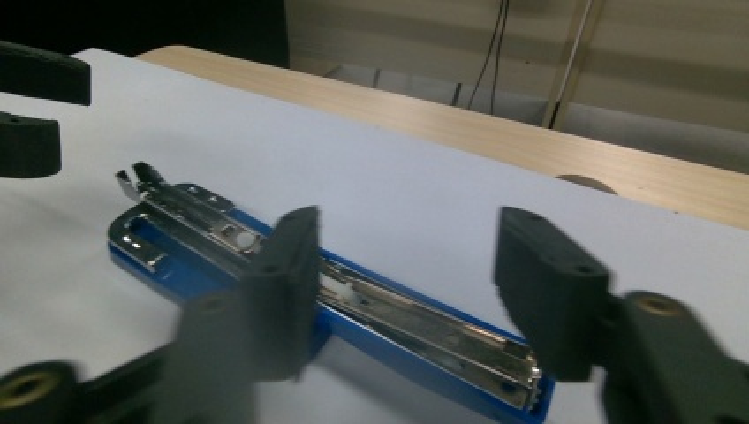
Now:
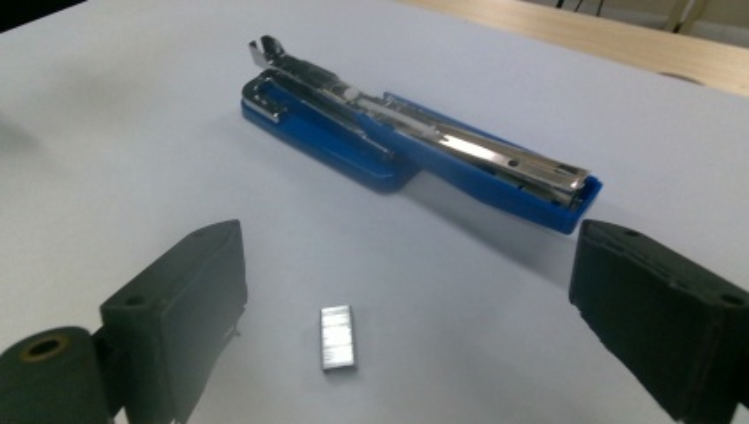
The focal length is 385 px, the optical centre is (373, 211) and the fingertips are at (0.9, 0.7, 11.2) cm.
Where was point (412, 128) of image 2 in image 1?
[322, 288]
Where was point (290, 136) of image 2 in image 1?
[171, 291]
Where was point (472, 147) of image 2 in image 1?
[398, 316]
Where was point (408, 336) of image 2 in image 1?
out of view
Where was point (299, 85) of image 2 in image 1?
[182, 227]
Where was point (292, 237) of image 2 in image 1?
out of view
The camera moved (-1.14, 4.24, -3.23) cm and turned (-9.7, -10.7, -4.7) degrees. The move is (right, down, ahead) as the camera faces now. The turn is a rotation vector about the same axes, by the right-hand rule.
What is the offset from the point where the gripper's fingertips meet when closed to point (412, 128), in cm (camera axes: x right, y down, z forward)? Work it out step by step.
In image 1: (322, 288)
Lens distortion: small
With the camera's turn undone = (322, 288) rotated by (9.7, 10.7, 4.7) degrees = (391, 220)
Parallax in y = 220 - 128 = 92 px
Pixels from centre = 220 - 211 = 9 px
Depth = (focal length * move down - pixels from centre * move ahead) / parallax = (385 * 4.24 - 9 * (-3.23)) / 92 = (1632.4 - (-29.07)) / 92 = 1661.47 / 92 = 18.1 cm
Right of the camera = (x - centre x) * depth / focal length = (412 - 373) * 18.1 / 385 = 1.8 cm
Down from the camera = (y - centre y) * depth / focal length = (128 - 211) * 18.1 / 385 = -3.9 cm
From the fingertips = (right, down, depth) - fingertips = (1.8, -3.9, 18.1) - (0.9, 0.7, 11.2) = (0.9, -4.6, 6.9) cm
Between the fingers? no
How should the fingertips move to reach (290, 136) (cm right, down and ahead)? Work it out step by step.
In image 1: (171, 291)
Lens distortion: small
With the camera's turn undone = (171, 291) rotated by (9.7, 10.7, 4.7) degrees = (255, 209)
Parallax in y = 209 - 136 = 73 px
Pixels from centre = 209 - 211 = -2 px
Depth = (focal length * move down - pixels from centre * move ahead) / parallax = (385 * 4.24 - (-2) * (-3.23)) / 73 = (1632.4 - 6.46) / 73 = 1625.94 / 73 = 22.3 cm
Right of the camera = (x - centre x) * depth / focal length = (290 - 373) * 22.3 / 385 = -4.8 cm
Down from the camera = (y - centre y) * depth / focal length = (136 - 211) * 22.3 / 385 = -4.3 cm
From the fingertips = (right, down, depth) - fingertips = (-4.8, -4.3, 22.3) - (0.9, 0.7, 11.2) = (-5.7, -5.0, 11.1) cm
Between the fingers? no
